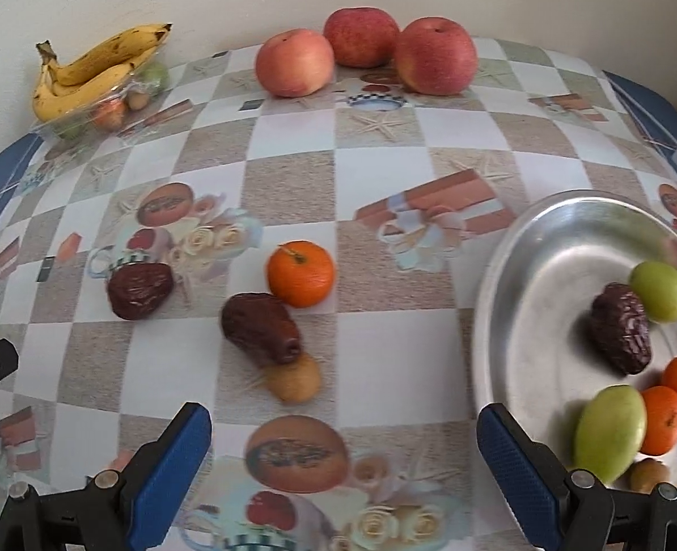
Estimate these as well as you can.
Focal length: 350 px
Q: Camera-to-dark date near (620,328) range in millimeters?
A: 140
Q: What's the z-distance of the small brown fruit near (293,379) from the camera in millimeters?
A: 151
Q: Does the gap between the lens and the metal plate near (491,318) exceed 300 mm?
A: no
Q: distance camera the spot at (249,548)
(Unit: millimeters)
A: 128
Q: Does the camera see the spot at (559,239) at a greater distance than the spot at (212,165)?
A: no
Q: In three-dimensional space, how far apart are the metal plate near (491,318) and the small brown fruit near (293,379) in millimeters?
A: 94
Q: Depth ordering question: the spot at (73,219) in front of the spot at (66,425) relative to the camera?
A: no
